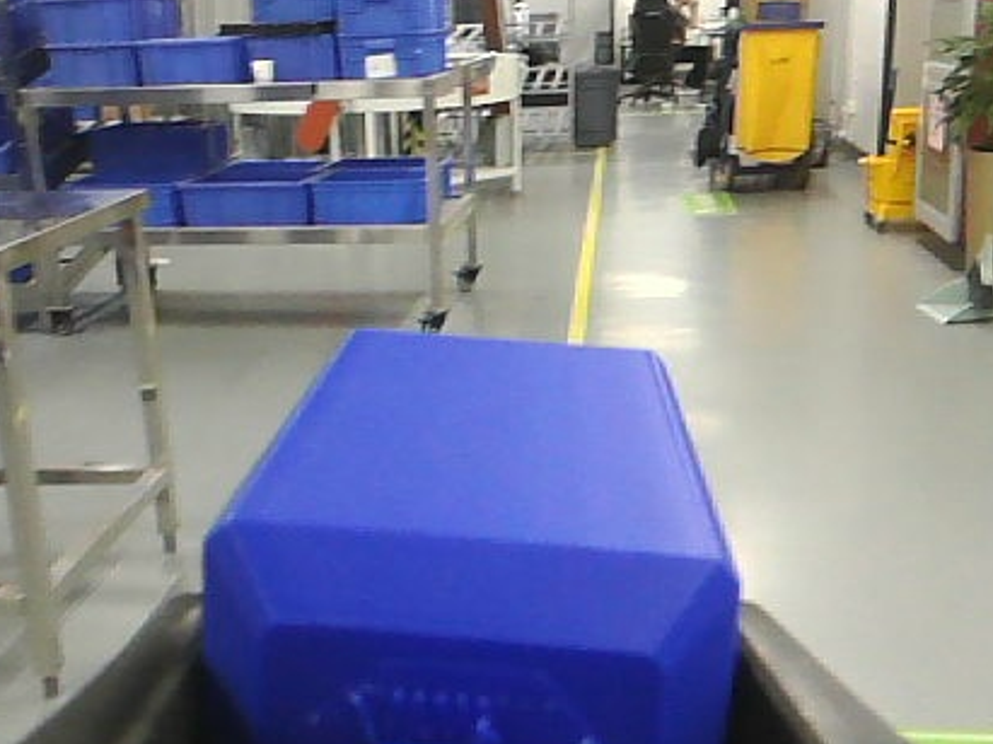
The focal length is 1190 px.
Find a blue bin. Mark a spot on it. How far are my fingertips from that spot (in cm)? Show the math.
Where the fingertips would meet: at (473, 685), depth: about 12.0 cm
Blue bin: at (472, 547), depth: about 9.6 cm
Forward = object depth - fingertip depth = 9.6 - 12.0 = -2.4 cm
Right of the fingertips: about 0.0 cm
Down from the fingertips: about -1.7 cm
Straight-line distance = sqrt(forward^2 + right^2 + down^2) = sqrt((-2.4)^2 + 0.0^2 + (-1.7)^2) = 2.9 cm
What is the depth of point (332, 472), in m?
0.108
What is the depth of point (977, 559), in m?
2.417
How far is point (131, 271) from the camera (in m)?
2.411
